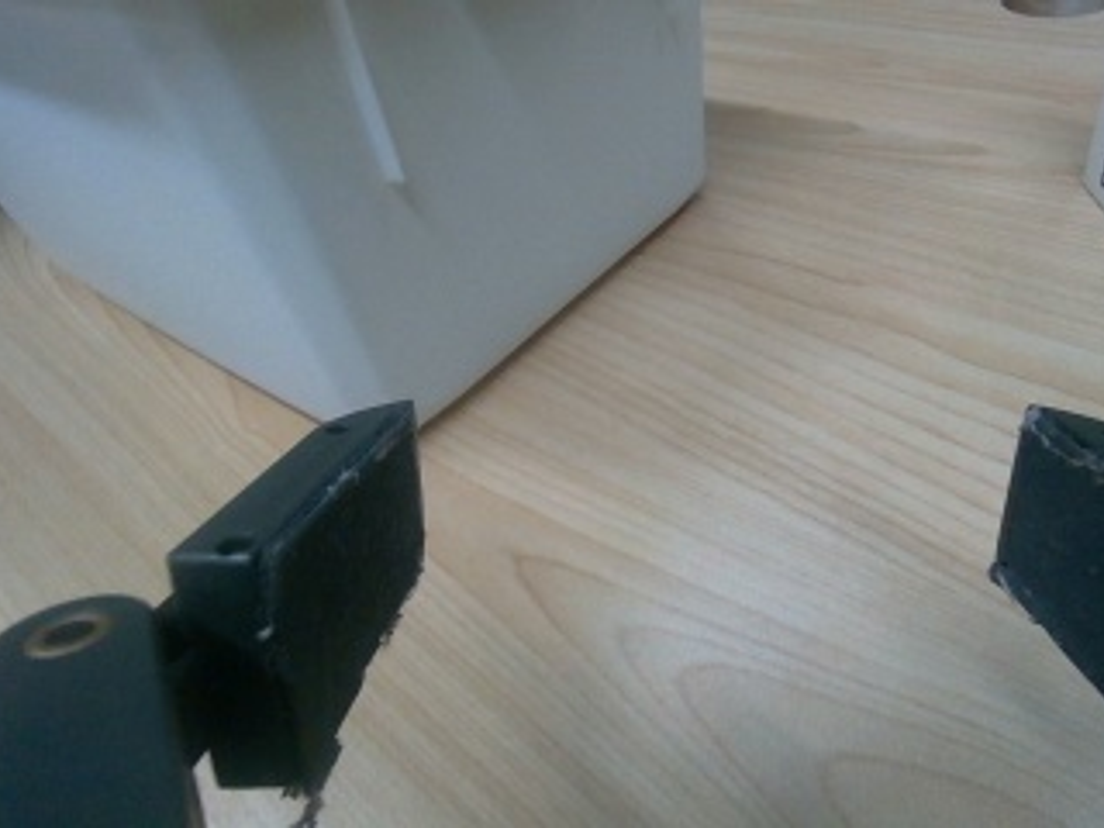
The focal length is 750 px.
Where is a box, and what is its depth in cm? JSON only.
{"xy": [339, 181], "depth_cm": 15.1}
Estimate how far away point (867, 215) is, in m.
0.250
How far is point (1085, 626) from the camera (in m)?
0.082
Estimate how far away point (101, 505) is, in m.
0.196
